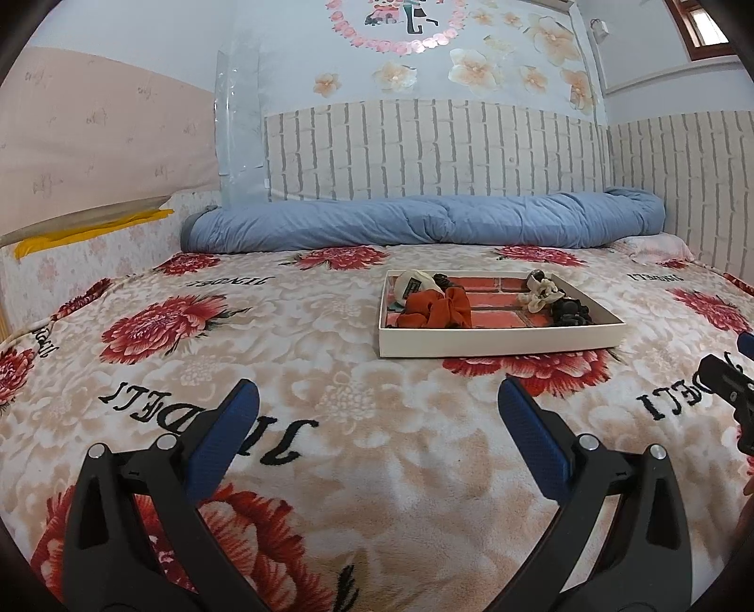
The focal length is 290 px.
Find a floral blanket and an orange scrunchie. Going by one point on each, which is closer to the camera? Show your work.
Floral blanket: at (378, 483), depth ≈ 16.8 cm
Orange scrunchie: at (430, 309), depth ≈ 32.4 cm
Compare the depths: 16.8 < 32.4
Answer: floral blanket
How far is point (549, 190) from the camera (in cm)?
121.2
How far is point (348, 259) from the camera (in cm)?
76.2
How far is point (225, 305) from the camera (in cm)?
48.1
